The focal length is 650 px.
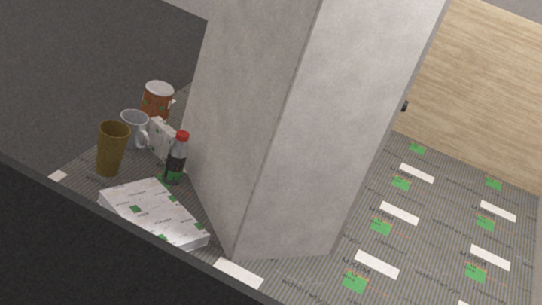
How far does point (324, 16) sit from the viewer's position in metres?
1.060

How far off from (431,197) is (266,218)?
0.666 m

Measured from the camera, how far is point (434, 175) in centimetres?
190.3

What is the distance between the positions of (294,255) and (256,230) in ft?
0.465

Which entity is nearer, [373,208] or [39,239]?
[39,239]

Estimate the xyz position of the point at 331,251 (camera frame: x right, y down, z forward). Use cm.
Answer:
(13.5, 22.2, 145.1)

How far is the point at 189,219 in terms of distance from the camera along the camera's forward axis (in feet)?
4.465

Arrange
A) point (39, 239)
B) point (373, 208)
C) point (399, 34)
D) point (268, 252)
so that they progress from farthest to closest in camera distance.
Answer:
point (373, 208), point (268, 252), point (399, 34), point (39, 239)

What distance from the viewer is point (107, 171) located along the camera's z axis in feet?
4.696

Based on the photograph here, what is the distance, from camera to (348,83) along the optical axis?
1.167m

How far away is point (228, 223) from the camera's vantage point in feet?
4.388

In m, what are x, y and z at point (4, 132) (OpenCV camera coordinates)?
(-1.052, -0.077, 2.527)

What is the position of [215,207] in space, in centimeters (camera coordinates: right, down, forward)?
(-11.9, 11.9, 139.6)

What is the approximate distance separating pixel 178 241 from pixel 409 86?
1.781 feet

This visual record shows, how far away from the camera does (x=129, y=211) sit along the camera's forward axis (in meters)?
1.324

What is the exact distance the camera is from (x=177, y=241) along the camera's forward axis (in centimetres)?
129.3

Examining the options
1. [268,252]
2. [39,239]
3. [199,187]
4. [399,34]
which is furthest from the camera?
[199,187]

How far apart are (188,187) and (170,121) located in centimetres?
28.4

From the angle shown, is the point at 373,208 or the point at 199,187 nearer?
the point at 199,187

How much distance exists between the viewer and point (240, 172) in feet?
4.233

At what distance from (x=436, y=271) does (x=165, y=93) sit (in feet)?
2.549

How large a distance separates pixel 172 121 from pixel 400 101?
695mm
